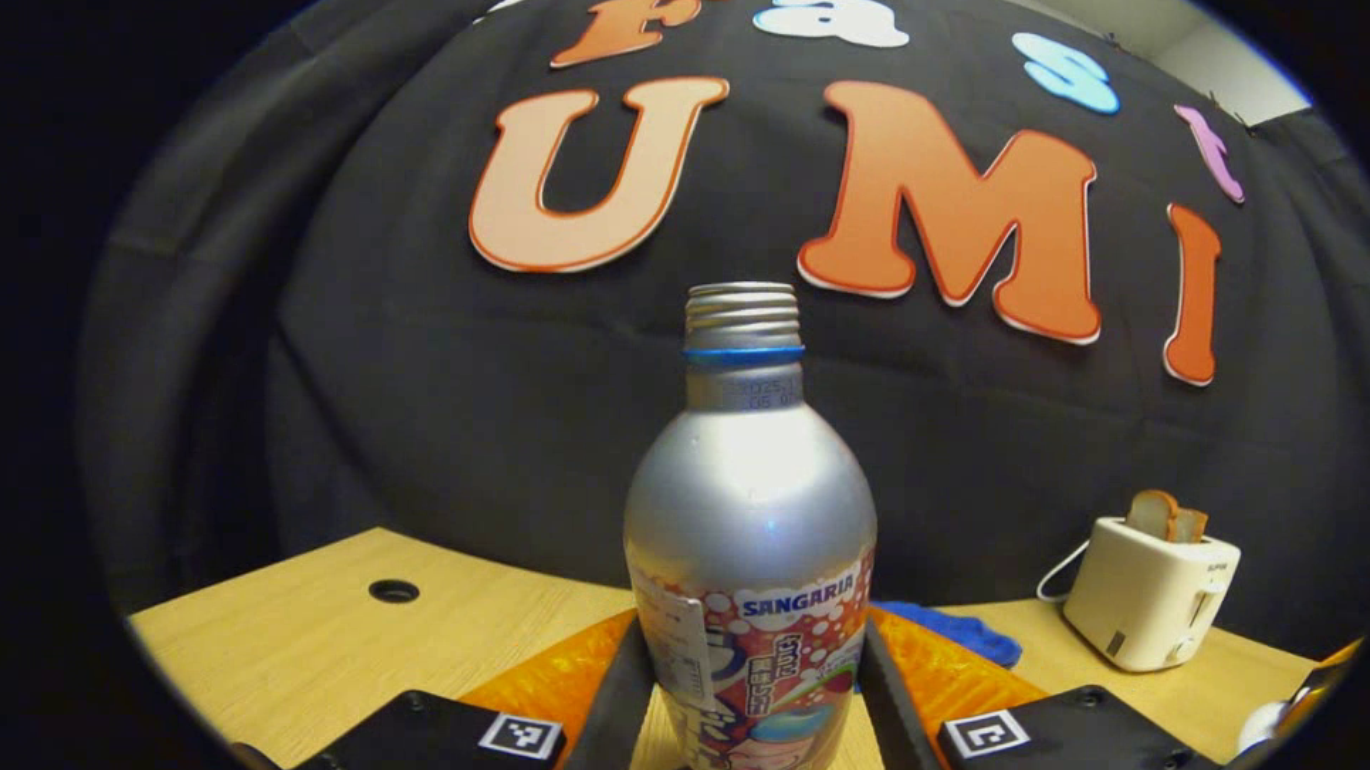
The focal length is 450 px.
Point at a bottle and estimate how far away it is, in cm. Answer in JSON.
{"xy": [748, 502], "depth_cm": 9.3}
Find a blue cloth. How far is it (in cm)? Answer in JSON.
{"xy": [963, 630], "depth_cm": 34.2}
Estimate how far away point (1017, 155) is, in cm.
37.4
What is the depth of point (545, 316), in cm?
38.9
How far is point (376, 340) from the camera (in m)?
0.383
